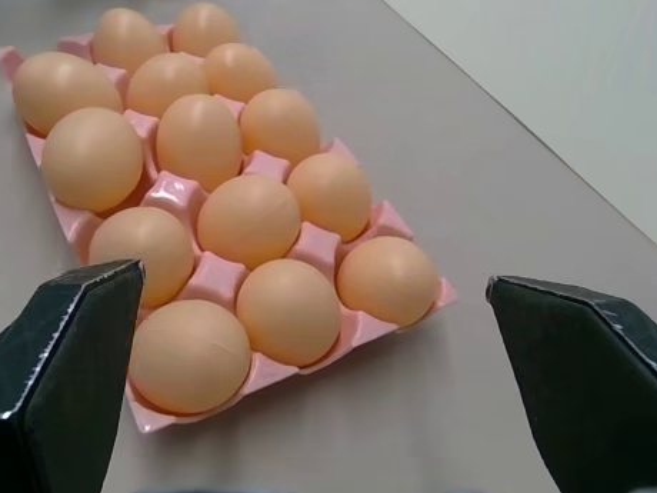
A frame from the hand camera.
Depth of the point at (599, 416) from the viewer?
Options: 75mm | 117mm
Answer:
75mm
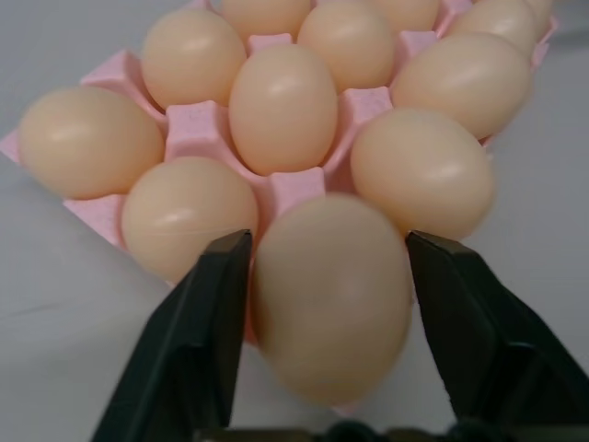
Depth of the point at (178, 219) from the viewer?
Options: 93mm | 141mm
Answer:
93mm
